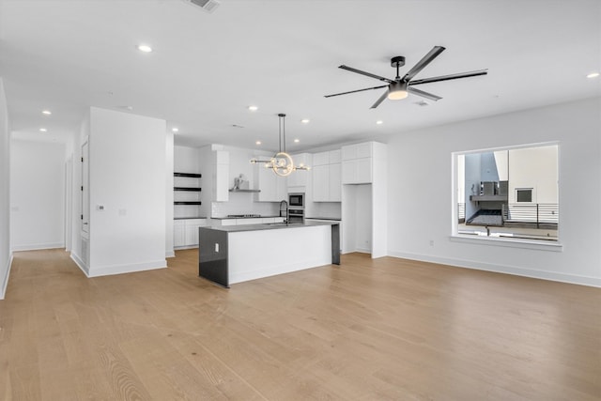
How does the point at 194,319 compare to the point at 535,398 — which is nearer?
the point at 535,398

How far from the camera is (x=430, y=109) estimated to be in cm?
538

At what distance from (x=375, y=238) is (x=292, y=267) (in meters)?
2.36

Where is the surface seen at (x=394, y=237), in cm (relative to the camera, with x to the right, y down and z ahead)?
(221, 86, 732)

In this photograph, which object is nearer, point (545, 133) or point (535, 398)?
point (535, 398)

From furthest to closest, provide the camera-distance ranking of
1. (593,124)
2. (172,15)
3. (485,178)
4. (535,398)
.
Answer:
(485,178) > (593,124) > (172,15) > (535,398)

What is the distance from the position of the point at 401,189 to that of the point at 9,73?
6925 mm

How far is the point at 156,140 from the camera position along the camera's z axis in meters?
5.96

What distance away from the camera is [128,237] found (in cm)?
561

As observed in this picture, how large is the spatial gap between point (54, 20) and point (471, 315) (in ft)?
16.6

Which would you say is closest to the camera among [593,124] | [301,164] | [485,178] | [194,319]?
[194,319]

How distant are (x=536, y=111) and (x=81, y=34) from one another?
6.50m

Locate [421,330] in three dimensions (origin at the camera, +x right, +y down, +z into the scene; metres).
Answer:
(1.21, 1.30, 3.14)

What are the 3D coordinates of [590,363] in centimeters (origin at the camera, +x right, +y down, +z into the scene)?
(231, 130, 249)

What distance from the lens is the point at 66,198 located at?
27.0ft

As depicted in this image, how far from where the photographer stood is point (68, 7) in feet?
8.34

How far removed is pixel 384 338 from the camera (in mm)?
2953

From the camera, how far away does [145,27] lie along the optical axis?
2.83 m

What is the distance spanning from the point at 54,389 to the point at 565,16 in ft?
16.1

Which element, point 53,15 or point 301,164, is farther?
point 301,164

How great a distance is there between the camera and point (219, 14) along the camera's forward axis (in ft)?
8.64

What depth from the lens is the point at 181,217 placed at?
28.5 feet

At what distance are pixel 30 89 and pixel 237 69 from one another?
3173mm
